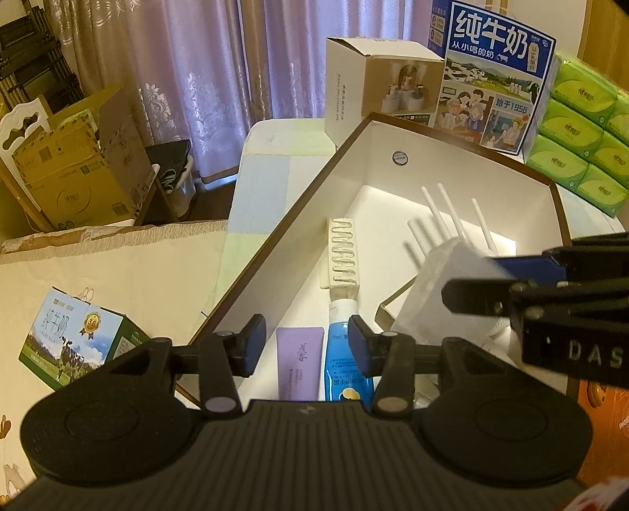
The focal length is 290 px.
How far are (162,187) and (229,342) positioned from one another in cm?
126.4

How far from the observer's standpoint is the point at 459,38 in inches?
13.02

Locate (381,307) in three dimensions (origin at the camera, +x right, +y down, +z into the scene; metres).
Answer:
(0.066, 0.053, 0.254)

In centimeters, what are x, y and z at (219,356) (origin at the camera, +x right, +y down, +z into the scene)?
(-2.8, 3.4, 8.5)

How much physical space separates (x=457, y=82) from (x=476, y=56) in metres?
0.064

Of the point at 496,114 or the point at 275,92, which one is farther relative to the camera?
the point at 275,92

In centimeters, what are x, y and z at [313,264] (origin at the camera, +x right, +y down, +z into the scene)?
(0.7, 1.7, 31.2)

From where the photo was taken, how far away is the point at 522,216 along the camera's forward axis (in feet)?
0.987

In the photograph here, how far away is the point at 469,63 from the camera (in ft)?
1.185

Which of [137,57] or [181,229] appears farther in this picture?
[137,57]

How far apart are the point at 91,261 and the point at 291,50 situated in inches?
44.78

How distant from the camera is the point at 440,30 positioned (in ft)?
1.113

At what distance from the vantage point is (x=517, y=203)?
294mm

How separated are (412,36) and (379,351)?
1.425 meters

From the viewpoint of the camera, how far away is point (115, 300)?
60.3 centimetres

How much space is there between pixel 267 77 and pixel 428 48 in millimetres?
925

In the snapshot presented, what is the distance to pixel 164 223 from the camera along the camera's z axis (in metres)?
1.248

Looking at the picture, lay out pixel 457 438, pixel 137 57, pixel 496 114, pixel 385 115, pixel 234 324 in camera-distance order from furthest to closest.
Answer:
pixel 137 57 > pixel 496 114 > pixel 385 115 > pixel 234 324 > pixel 457 438

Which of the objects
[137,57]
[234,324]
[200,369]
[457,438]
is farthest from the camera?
[137,57]

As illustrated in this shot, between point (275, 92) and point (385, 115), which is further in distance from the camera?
point (275, 92)

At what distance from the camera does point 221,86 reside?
1.199m

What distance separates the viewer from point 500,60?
0.339 metres
